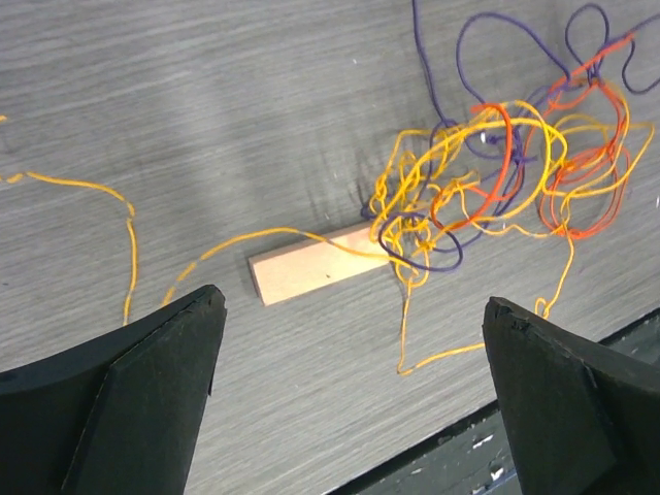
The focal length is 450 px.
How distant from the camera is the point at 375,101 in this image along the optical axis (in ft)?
0.820

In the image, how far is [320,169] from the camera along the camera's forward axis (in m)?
0.247

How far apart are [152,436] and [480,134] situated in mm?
249

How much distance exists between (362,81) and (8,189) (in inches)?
6.94

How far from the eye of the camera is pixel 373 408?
0.947 feet

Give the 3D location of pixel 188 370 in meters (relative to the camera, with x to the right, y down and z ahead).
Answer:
(-0.037, 0.033, 0.120)

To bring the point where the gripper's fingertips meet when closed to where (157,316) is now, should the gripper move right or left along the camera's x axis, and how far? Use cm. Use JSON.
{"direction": "left", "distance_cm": 5.2}

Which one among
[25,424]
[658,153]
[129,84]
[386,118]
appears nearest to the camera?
[25,424]

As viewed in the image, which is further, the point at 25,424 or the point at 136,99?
the point at 136,99

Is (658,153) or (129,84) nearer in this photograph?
(129,84)

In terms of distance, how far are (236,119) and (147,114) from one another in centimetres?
4.1

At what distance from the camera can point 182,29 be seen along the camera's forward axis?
0.697 feet

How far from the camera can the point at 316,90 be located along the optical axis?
23.8 centimetres

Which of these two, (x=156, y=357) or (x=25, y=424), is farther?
(x=156, y=357)

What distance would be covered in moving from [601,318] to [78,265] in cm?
36.7

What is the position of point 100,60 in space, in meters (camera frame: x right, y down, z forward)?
(-0.102, -0.083, 0.205)

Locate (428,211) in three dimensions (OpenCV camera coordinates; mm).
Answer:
(62, -22, 274)

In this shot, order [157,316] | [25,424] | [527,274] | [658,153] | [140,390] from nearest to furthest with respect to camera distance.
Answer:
[25,424] < [140,390] < [157,316] < [527,274] < [658,153]

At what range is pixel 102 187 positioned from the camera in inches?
8.45

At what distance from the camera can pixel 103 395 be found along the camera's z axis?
82 mm

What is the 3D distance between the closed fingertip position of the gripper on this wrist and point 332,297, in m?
0.116

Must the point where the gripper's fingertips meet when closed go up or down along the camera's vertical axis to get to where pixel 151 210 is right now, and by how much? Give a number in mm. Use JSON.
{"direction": "up", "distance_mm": 37}

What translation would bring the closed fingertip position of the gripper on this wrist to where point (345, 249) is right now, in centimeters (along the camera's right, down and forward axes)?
(0.1, -1.8, 9.7)

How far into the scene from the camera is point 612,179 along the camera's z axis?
12.70 inches

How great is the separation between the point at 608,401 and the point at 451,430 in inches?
10.70

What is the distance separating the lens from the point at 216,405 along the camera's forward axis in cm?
25.3

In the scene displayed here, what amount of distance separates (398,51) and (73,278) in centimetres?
20.5
